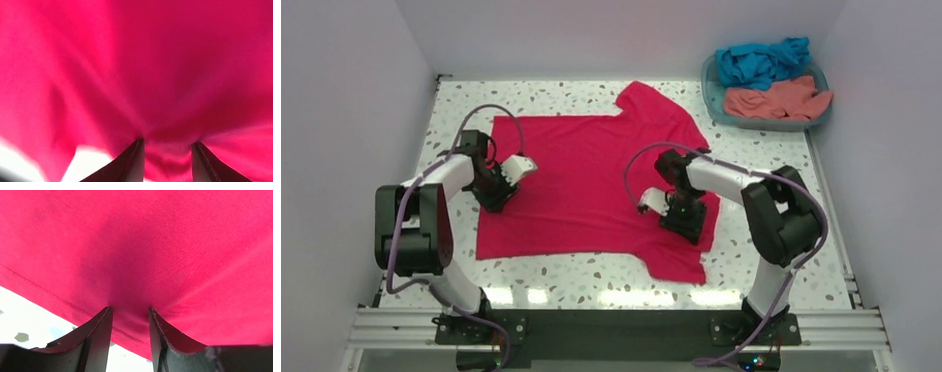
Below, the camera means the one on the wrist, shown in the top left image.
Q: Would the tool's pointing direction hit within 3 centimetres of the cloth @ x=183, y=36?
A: no
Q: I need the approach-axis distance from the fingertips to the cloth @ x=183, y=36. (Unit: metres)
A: 0.008 metres forward.
